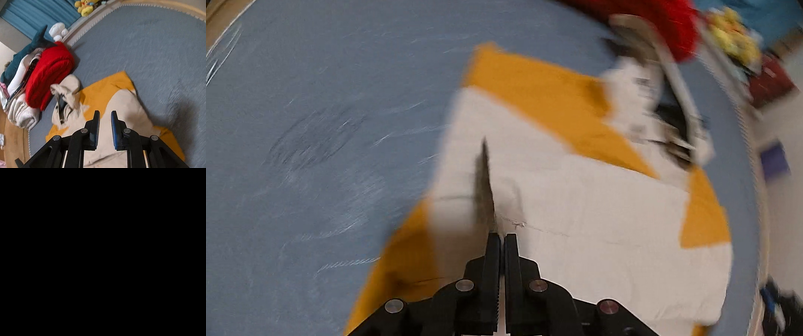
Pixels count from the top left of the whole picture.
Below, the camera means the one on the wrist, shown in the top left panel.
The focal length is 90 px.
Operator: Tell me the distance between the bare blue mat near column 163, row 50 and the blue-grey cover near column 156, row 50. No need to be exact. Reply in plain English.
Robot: Somewhere around 33 millimetres.
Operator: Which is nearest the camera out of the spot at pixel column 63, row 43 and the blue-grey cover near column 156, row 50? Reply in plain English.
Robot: The blue-grey cover near column 156, row 50 is nearer.
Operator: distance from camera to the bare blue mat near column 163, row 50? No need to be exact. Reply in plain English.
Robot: Looks like 286 millimetres.
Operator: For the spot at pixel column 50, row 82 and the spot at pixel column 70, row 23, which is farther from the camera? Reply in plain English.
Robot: Probably the spot at pixel column 70, row 23.
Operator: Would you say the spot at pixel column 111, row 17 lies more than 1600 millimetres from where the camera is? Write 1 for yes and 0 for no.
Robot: 0
